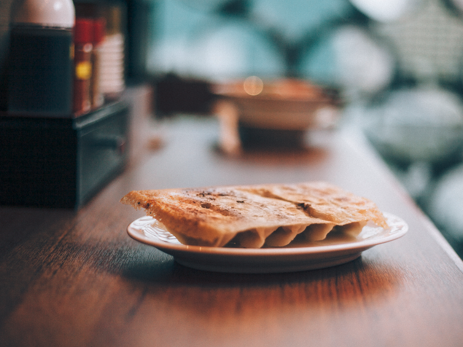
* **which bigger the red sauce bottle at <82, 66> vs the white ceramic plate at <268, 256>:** the white ceramic plate
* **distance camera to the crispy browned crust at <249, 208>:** 46.3 centimeters
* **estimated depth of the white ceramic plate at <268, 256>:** 41.9 centimeters
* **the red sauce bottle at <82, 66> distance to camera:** 64.9 centimeters
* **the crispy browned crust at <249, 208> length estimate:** 18.1 centimeters
